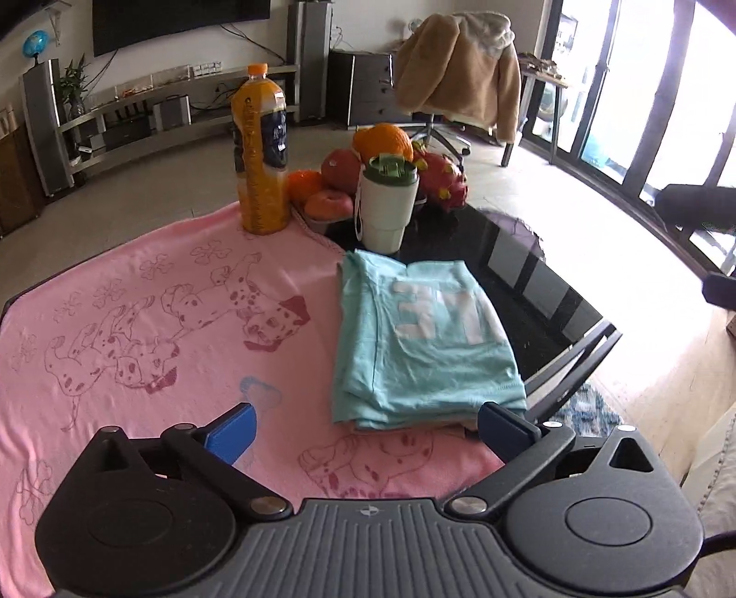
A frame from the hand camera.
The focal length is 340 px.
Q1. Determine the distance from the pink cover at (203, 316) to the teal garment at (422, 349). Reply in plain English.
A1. Going straight from the pink cover at (203, 316) to the teal garment at (422, 349) covers 301 mm.

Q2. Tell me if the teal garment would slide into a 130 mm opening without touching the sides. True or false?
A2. false

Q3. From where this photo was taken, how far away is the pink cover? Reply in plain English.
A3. From the viewpoint of this photo, the pink cover is 437 mm away.

